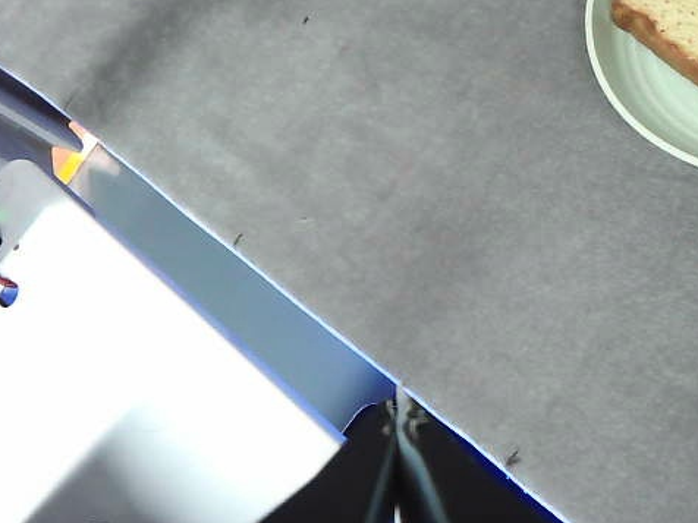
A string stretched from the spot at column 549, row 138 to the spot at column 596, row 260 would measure 7 centimeters.
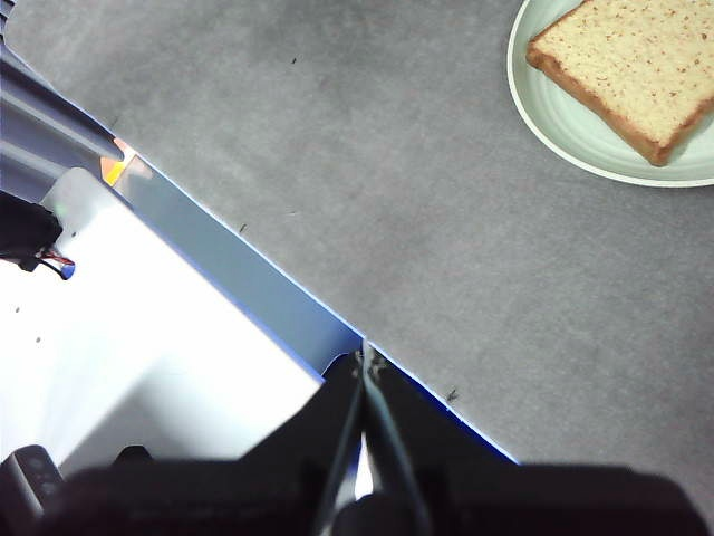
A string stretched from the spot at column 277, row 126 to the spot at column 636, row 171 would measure 28 centimeters.
